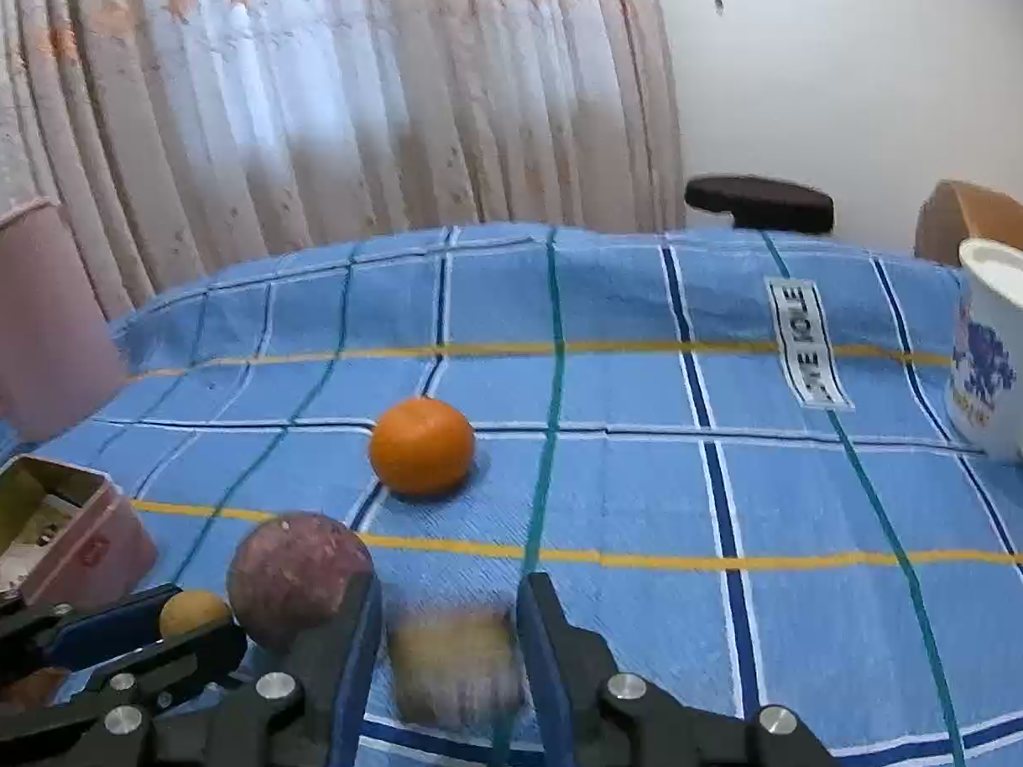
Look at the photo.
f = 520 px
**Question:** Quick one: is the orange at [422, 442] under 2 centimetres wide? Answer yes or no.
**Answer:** No

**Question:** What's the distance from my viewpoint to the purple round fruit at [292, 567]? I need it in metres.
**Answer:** 0.146

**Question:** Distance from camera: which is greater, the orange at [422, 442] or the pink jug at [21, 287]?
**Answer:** pink jug

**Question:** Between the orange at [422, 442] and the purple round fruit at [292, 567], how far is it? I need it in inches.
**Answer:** 3.5

